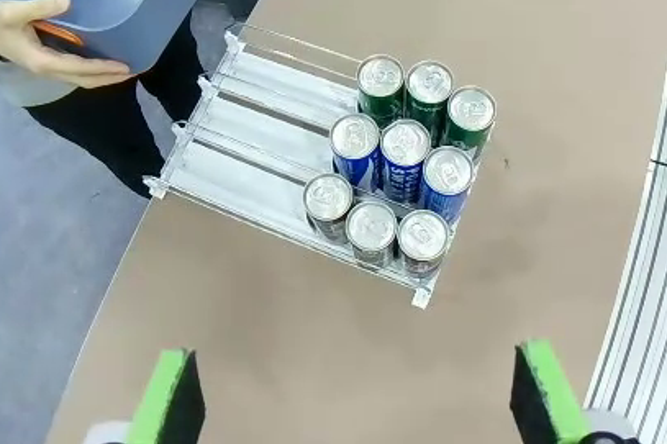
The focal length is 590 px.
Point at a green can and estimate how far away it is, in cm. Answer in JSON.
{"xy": [379, 77], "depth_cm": 62.4}
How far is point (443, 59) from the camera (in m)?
0.79
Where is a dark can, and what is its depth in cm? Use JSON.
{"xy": [405, 140], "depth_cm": 59.6}
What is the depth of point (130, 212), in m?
1.69
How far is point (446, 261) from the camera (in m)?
0.70
